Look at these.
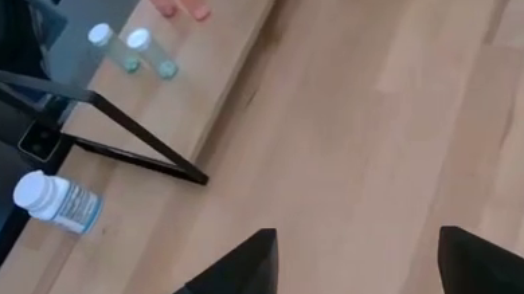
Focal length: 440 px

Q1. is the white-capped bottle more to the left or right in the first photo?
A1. Left

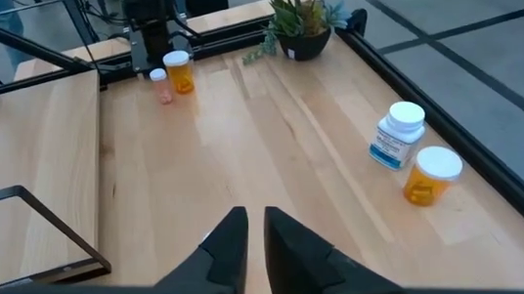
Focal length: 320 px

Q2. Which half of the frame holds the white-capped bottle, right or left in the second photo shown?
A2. Right

